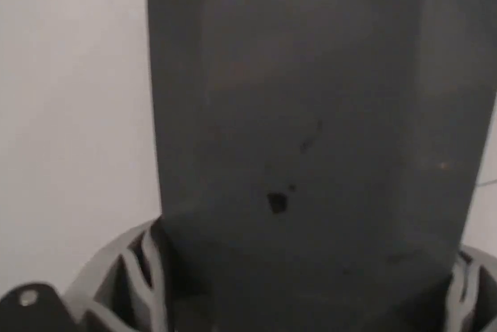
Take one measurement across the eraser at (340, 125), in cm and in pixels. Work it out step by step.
Physical size ≈ 6.3 cm
Edges: (151, 87), (483, 154)
Apparent size = √((483 - 151)² + (154 - 87)²) = 339 px
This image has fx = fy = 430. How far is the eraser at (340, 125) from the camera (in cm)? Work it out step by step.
Distance = focal length × physical size / apparent size = 430 × 6.3 / 339 = 8.0 cm
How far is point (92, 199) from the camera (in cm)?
12.6
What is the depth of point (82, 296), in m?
0.077
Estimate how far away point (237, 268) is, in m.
0.091
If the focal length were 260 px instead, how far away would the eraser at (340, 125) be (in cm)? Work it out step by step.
Distance = focal length × physical size / apparent size = 260 × 6.3 / 339 = 4.8 cm
